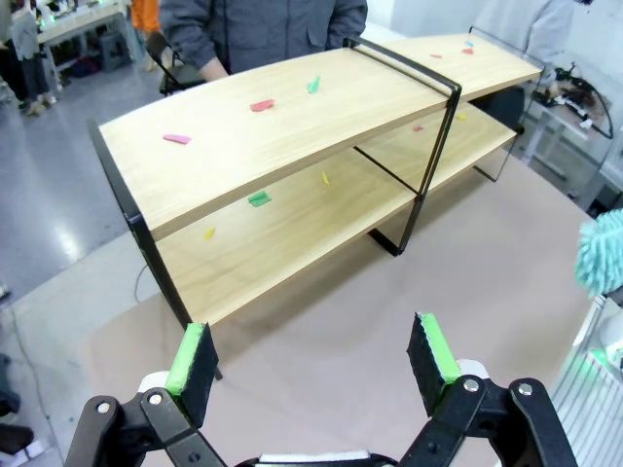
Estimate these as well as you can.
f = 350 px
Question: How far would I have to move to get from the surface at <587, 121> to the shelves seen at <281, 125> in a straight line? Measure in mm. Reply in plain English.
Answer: Measured in 3D, the distance from the surface at <587, 121> to the shelves seen at <281, 125> is 1866 millimetres.

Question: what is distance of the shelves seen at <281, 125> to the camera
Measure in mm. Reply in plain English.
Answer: The photo places the shelves seen at <281, 125> at a depth of 344 millimetres.

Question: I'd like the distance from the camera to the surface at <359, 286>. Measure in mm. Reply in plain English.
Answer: In camera coordinates, the surface at <359, 286> has a depth of 629 millimetres.

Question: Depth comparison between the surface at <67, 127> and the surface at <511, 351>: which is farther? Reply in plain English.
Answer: Looking at the surface at <67, 127> and the surface at <511, 351>, the one further back is the surface at <67, 127>.

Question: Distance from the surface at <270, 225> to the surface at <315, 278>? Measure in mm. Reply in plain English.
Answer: As the crow flies, the surface at <315, 278> to the surface at <270, 225> is 178 millimetres.

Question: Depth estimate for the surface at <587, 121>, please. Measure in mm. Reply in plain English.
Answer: Measured from the camera, the surface at <587, 121> is 1374 millimetres away.

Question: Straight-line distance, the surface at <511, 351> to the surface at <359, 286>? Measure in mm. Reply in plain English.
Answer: Measured in 3D, the distance from the surface at <511, 351> to the surface at <359, 286> is 312 millimetres.

